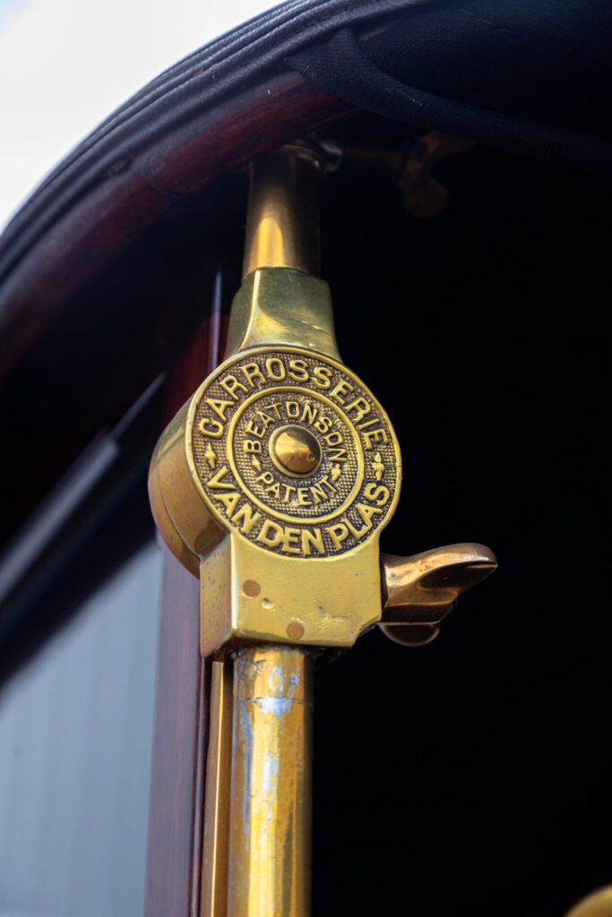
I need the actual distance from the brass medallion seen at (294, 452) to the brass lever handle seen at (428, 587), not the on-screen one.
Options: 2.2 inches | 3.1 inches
2.2 inches
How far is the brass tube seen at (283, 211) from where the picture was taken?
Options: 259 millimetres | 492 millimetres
492 millimetres
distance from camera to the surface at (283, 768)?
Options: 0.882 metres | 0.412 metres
0.412 metres
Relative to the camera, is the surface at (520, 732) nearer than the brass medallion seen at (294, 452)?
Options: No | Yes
No
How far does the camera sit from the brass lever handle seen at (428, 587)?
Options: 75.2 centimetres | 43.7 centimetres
43.7 centimetres
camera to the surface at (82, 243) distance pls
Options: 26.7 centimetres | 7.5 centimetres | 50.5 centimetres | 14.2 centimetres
50.5 centimetres
